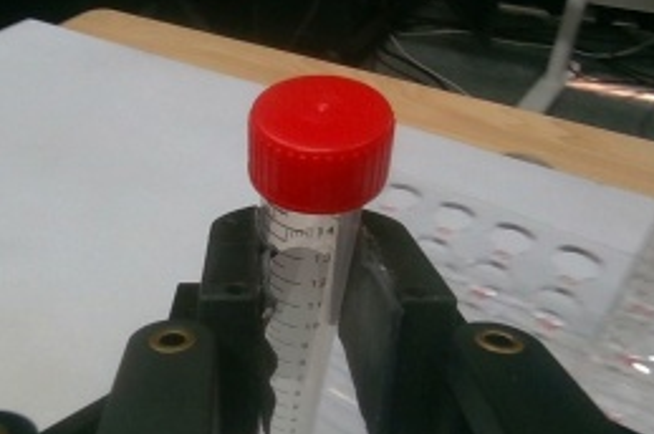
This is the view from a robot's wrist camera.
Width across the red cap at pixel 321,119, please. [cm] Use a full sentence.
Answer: The real width of the red cap at pixel 321,119 is roughly 1.6 centimeters.
